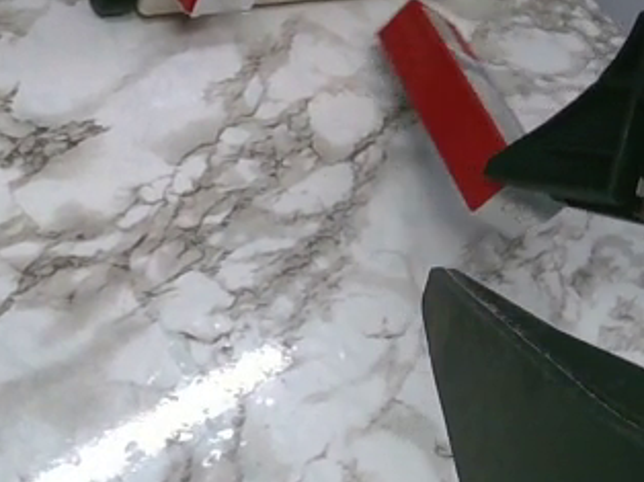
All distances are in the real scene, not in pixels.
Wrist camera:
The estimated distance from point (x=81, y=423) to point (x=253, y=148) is 8.2 inches.
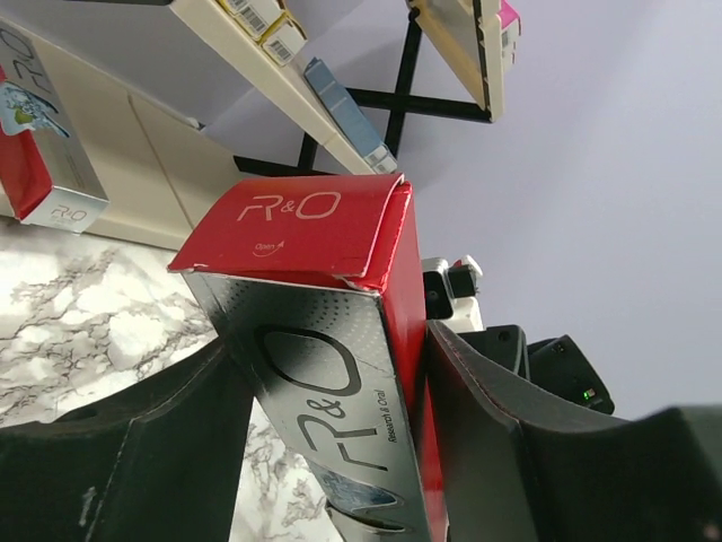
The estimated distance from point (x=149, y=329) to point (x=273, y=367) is 13.4 inches.
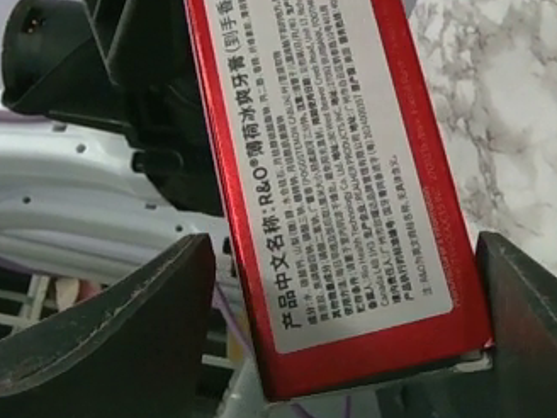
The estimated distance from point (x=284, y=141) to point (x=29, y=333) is 2.3 inches.
